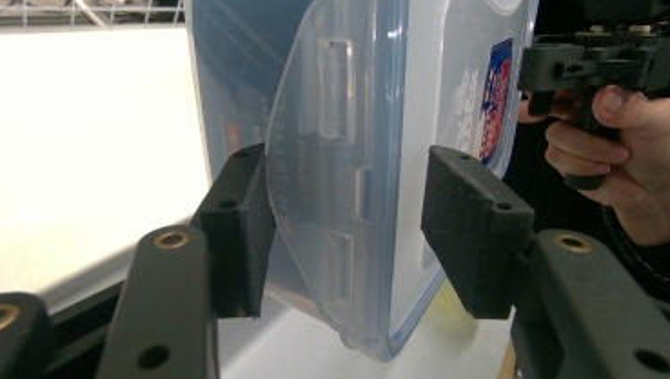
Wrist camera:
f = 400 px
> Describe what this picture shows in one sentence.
Two black gripper jaws are positioned on either side of a clear plastic container with a clip-on lid, while a person's hand holds a black device on the right.
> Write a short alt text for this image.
Gripper jaws around a clear plastic container
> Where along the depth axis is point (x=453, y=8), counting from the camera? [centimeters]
14.6 cm.
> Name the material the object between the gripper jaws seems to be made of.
Translucent plastic
